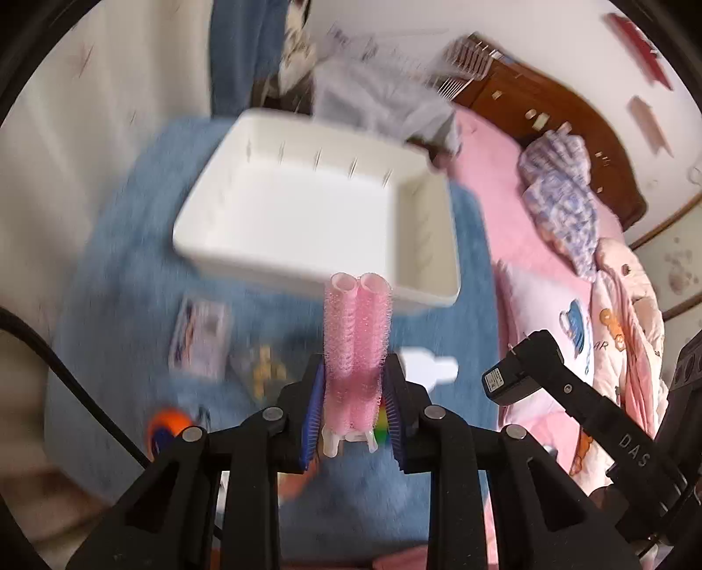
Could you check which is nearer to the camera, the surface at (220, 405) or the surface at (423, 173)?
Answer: the surface at (220, 405)
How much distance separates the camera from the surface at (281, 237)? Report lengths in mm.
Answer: around 354 mm
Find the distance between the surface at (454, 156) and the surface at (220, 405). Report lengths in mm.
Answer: around 901 mm
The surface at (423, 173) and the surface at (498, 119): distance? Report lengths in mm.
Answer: around 951 mm
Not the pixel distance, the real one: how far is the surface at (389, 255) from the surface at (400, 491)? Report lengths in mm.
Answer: around 328 mm
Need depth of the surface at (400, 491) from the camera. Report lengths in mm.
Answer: around 270 mm
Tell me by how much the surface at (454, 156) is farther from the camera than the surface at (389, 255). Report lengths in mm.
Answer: around 369 mm
